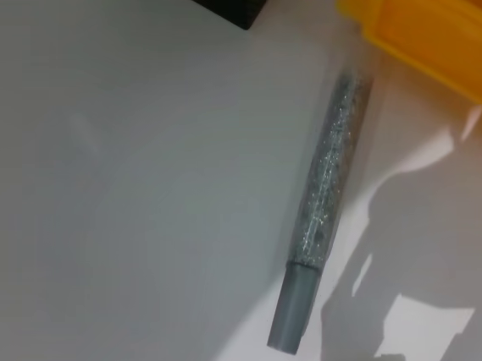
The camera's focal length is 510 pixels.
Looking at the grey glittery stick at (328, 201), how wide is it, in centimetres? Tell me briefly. To fit around the grey glittery stick at (328, 201), the fingers should spread 1.5 cm.
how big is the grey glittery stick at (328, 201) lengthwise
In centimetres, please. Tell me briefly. The longest visible dimension of the grey glittery stick at (328, 201) is 11.4 cm.
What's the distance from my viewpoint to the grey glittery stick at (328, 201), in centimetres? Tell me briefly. The grey glittery stick at (328, 201) is at a depth of 19.7 cm.
